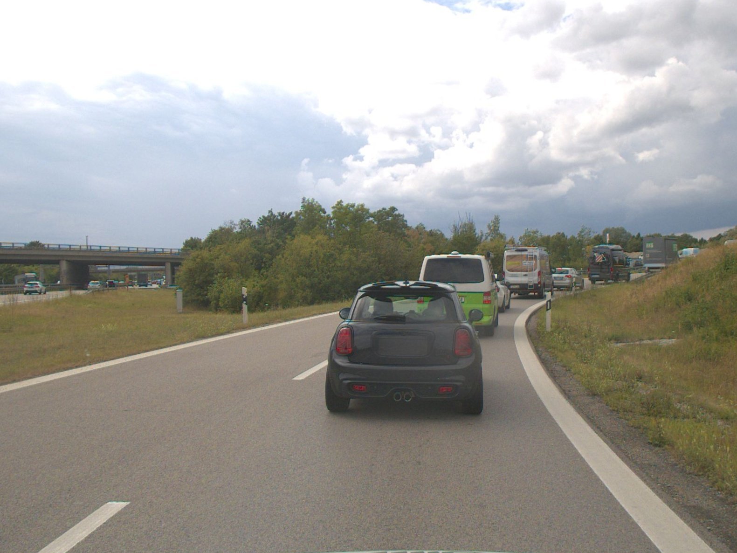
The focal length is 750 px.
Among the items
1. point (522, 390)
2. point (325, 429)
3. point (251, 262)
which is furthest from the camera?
point (251, 262)

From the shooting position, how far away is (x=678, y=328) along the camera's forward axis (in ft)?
57.9

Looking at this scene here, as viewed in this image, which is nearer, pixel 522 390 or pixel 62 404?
pixel 62 404

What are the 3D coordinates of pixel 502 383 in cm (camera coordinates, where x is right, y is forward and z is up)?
(190, 1063, -144)

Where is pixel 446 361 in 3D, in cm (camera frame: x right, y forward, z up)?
(81, 779, -84)

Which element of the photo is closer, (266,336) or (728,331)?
(728,331)

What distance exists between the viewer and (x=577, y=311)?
28.7 metres

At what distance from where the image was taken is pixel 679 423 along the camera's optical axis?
7.38m

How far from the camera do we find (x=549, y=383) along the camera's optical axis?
34.6ft

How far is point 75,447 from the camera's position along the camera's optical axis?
670cm

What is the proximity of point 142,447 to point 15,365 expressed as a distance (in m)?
7.16

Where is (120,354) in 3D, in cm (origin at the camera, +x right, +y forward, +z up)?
(-449, 1378, -135)

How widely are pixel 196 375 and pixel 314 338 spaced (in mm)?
6655

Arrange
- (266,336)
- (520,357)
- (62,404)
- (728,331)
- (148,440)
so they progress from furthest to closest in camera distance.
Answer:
(266,336)
(728,331)
(520,357)
(62,404)
(148,440)

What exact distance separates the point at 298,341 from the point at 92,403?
8336mm

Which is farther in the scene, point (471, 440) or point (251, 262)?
point (251, 262)

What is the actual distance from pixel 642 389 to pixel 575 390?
88cm

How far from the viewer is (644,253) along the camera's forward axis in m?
72.9

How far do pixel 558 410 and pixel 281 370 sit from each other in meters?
4.88

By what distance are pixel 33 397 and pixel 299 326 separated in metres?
12.4

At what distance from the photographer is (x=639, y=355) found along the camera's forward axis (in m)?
14.0

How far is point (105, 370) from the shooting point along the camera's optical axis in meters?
11.9

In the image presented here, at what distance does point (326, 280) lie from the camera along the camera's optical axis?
46034 millimetres
